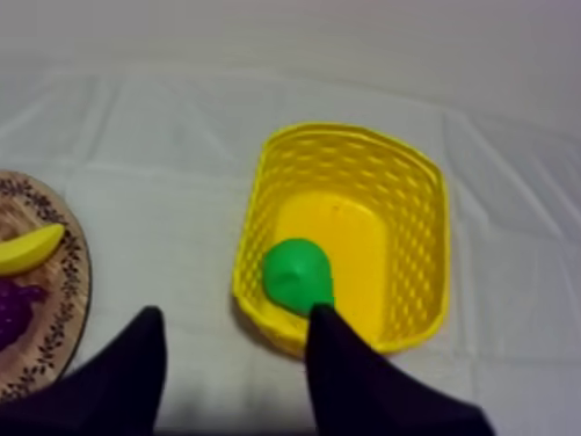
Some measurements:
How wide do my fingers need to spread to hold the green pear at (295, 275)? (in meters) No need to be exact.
roughly 0.06 m
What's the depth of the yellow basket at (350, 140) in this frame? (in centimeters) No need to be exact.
roughly 43 cm
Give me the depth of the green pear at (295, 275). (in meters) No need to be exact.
roughly 0.39 m
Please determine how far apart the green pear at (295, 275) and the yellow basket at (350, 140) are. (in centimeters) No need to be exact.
roughly 14 cm
